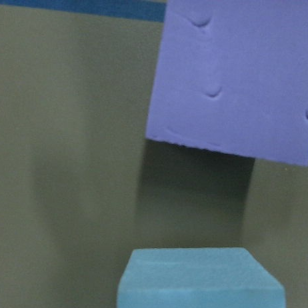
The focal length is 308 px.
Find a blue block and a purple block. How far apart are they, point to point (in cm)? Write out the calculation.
Blue block: at (201, 283), depth ≈ 10.7 cm
Purple block: at (244, 80), depth ≈ 10.9 cm
Gap in the image plane ≈ 7.3 cm
Depth gap = 10.9 − 10.7 = 0.2 cm
Total distance = √(gap in the image plane² + depth gap²) = √(7.3² + 0.2²) = 7.3 cm
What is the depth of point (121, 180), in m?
0.17
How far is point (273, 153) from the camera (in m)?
0.11
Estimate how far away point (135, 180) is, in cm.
17.2
